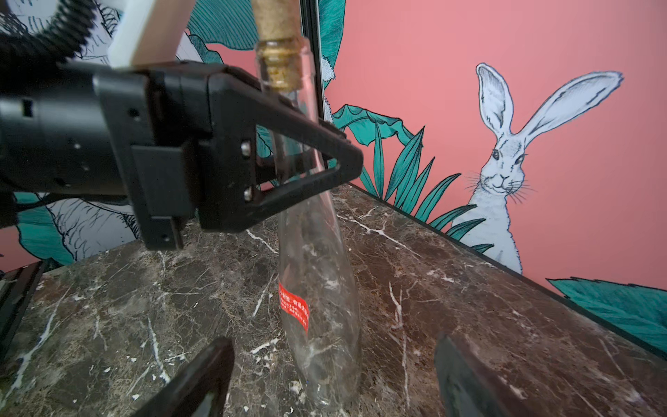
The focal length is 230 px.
**What's the distance between the gripper's fingertips and the red label at pixel (293, 303)? Reply in plain English.**
Around 8.5 centimeters to the red label at pixel (293, 303).

**Would the hand remain short of the bottle at pixel (320, 317) following a 10 centimeters forward move along its axis?**
no

**What's the left-right separation from the fingertips to the bottle at pixel (320, 317)? Reply in plain English.**
0.8 centimeters to the left to line up with the bottle at pixel (320, 317).

